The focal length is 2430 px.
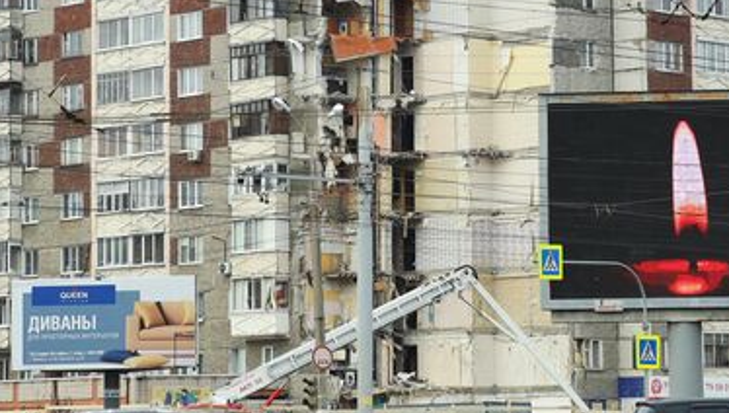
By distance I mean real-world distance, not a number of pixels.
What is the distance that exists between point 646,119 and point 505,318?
656 inches

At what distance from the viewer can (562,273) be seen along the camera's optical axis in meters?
61.3

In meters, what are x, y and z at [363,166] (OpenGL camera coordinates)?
(-0.02, 0.92, -55.91)

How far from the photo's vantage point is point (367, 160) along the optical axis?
55.9 meters

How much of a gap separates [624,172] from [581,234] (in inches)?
76.6

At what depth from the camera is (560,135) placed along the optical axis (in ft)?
206

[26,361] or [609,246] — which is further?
[26,361]

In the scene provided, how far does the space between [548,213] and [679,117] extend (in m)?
4.16

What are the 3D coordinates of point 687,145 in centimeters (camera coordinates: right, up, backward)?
(829, 158, -6239)

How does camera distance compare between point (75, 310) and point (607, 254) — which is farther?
point (75, 310)

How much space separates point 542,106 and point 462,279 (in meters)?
16.7

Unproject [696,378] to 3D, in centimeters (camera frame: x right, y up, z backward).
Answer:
(853, -443, -6231)

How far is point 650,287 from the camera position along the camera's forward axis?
201ft

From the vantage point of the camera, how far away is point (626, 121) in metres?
62.5

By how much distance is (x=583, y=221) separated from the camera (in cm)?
6213

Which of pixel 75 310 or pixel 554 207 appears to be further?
pixel 75 310

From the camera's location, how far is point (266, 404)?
75.5m

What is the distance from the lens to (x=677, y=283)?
203 feet

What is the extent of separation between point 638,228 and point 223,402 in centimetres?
2038

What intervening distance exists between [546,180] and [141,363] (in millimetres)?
20151

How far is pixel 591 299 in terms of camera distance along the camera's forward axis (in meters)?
61.5
